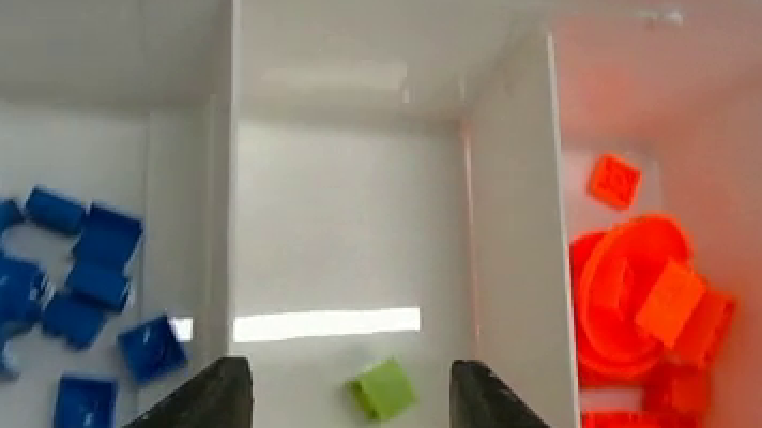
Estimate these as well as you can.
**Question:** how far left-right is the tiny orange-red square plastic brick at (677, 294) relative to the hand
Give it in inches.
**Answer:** About 3.7 inches to the right.

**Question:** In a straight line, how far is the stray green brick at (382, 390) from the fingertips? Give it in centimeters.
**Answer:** The fingertips are 11.0 centimeters from the stray green brick at (382, 390).

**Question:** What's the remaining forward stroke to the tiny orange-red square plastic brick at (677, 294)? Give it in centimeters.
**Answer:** 7.8 centimeters forward.

